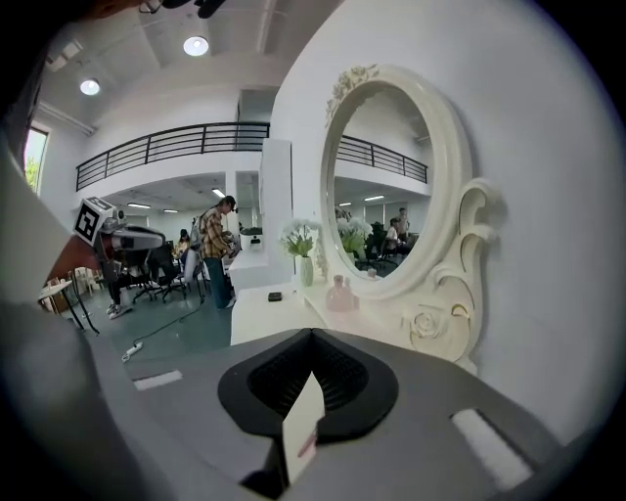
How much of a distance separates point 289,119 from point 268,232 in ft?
4.08

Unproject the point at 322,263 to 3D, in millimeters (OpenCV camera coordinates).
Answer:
(37, 39, 657)

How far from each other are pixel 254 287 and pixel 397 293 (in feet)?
4.28

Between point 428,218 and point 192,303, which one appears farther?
point 192,303

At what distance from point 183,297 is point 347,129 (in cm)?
320.5

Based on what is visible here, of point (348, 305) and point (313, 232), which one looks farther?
point (313, 232)

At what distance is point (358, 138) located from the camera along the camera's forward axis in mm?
393

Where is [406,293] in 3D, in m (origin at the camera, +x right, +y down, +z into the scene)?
(0.197, 0.081, 0.282)

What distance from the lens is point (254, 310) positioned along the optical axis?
0.63 meters

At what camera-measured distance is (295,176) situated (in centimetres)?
116.4

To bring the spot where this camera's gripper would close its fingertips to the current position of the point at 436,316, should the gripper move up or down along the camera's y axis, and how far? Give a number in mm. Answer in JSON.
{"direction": "down", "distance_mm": 60}

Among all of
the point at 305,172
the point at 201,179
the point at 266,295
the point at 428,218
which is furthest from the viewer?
the point at 201,179

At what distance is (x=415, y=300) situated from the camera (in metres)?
0.26

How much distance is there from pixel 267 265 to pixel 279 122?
84.13 inches

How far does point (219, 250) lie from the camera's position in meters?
1.74

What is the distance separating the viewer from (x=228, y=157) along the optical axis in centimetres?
274.9

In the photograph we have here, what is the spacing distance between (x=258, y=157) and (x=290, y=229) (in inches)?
136.87

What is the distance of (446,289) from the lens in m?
0.20

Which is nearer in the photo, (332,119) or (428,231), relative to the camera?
(428,231)

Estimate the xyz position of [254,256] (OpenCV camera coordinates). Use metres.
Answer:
(-0.714, 0.022, 1.715)

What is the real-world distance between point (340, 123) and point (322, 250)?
0.51 metres

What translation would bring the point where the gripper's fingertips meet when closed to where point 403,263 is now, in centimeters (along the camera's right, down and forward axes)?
(19.3, -3.5, 17.5)

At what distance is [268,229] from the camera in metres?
1.30

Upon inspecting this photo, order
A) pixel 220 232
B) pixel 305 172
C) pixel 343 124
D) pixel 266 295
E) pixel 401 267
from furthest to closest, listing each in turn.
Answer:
pixel 220 232
pixel 305 172
pixel 266 295
pixel 343 124
pixel 401 267

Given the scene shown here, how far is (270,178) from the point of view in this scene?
1.22 m

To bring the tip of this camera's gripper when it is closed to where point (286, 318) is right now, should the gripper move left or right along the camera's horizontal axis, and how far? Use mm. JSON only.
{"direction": "left", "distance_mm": 106}

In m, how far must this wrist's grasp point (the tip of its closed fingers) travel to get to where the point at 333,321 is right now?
0.34
